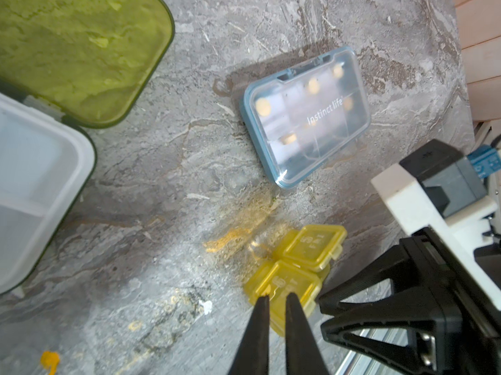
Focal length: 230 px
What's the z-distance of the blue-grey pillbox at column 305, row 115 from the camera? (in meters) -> 0.158 m.
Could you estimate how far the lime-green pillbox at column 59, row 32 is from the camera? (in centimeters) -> 10.3 cm.
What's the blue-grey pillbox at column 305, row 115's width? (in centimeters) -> 6.4 cm.
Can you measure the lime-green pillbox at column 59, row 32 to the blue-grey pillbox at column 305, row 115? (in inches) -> 5.1 in.
